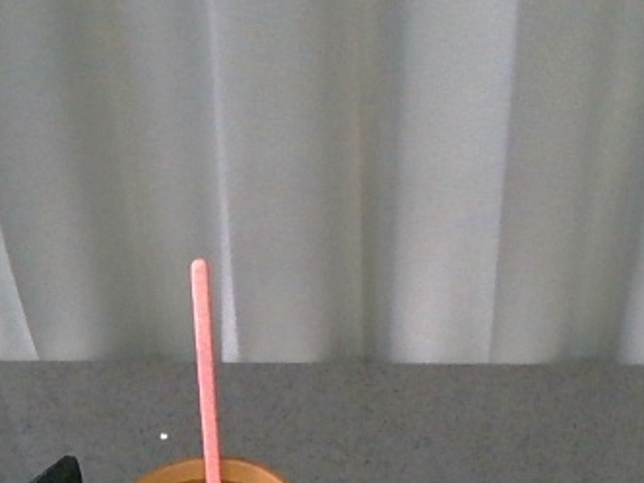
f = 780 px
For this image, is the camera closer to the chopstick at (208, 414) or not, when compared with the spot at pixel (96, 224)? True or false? true
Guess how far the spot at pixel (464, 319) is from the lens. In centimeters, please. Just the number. 62.3
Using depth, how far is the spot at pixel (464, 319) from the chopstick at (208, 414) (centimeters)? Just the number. 33.1
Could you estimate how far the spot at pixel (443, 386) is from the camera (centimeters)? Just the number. 60.9
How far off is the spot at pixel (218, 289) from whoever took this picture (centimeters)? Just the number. 62.5
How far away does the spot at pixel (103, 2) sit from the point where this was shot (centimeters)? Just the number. 55.4
